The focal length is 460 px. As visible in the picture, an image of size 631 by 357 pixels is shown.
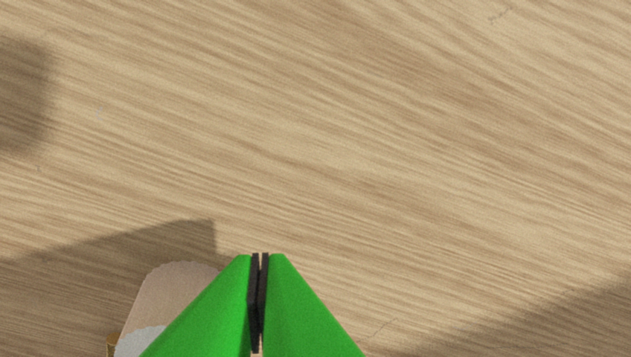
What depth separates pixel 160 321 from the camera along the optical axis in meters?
0.135

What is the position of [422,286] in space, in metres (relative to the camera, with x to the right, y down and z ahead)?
(0.038, 0.039, 0.165)

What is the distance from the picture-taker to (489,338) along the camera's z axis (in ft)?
0.592

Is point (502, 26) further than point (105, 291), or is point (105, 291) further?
point (105, 291)

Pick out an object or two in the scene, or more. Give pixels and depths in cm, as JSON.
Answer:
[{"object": "cap", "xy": [161, 303], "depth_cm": 14.2}]

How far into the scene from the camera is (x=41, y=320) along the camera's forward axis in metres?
0.173

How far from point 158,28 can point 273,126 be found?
39 millimetres

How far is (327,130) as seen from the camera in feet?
0.434

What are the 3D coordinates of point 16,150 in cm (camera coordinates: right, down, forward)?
(-8.7, -0.8, 13.5)

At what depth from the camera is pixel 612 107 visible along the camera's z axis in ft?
0.424

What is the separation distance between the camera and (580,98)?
12.8cm

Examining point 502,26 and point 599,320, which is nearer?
point 502,26

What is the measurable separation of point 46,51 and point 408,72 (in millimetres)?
94

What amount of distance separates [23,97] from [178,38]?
0.155 feet

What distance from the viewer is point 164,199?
14.4 centimetres

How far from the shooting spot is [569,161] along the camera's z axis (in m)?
0.139

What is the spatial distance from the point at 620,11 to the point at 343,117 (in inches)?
2.91
